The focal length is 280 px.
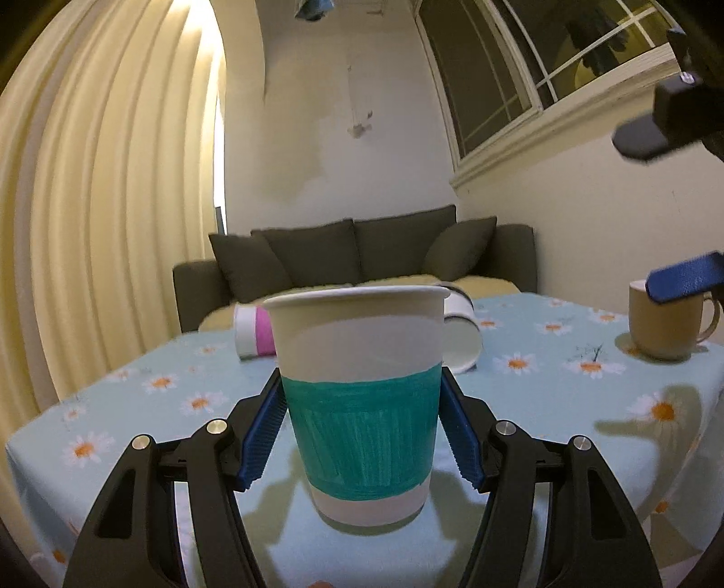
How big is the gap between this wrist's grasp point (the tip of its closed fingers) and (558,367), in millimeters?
194

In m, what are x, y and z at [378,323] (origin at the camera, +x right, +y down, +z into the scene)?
(0.004, 0.005, 0.077)

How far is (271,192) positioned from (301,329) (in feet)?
5.25

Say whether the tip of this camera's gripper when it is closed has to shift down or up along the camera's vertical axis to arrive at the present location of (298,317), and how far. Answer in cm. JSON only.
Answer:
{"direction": "up", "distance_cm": 3.1}

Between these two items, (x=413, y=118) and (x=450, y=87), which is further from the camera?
(x=413, y=118)

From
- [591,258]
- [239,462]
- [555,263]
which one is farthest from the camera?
[555,263]

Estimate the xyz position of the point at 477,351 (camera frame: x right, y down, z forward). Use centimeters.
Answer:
(10.0, 4.3, 23.3)

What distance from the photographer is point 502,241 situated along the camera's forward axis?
94.1cm

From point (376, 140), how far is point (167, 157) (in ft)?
3.75

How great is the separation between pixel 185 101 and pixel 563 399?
72.49 inches

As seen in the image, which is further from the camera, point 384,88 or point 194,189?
point 384,88

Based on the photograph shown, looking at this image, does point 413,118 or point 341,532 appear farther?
point 413,118

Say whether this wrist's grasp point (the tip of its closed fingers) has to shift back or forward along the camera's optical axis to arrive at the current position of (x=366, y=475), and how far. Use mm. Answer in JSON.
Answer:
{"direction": "back", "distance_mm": 49}

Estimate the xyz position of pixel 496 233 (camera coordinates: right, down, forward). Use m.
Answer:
(0.508, -0.268, 0.968)

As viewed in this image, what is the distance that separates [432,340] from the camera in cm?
8.6

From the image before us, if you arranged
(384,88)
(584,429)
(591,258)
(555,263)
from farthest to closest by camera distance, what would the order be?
(384,88) > (555,263) > (591,258) > (584,429)

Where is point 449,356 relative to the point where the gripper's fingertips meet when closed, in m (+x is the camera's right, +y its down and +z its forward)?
(0.076, 0.012, 0.108)

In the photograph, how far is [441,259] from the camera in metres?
1.09

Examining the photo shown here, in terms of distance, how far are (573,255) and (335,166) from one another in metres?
1.27

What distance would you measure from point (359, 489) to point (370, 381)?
0.04 metres

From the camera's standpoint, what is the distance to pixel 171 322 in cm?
100.7

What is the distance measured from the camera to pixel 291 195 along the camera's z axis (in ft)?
4.79

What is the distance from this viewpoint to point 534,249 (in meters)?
0.86

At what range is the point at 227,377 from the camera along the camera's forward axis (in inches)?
11.23

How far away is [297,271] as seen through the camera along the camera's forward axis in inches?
51.26

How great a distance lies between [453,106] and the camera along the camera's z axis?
1.24 meters

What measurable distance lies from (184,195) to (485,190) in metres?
1.50
